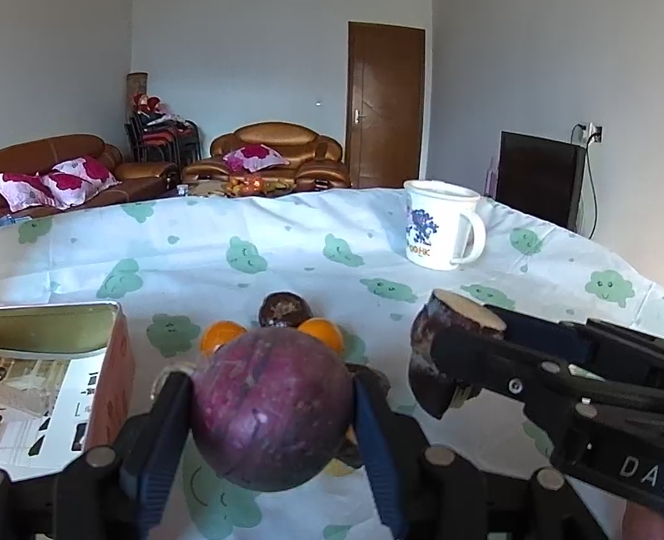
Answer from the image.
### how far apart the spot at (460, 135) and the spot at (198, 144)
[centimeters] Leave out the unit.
281

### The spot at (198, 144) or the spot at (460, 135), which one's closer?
spot at (460, 135)

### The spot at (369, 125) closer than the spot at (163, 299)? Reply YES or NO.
NO.

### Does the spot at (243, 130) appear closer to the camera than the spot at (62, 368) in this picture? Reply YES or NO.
NO.

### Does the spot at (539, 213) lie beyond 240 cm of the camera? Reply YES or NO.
NO.

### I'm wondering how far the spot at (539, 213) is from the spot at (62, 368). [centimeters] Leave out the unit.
182

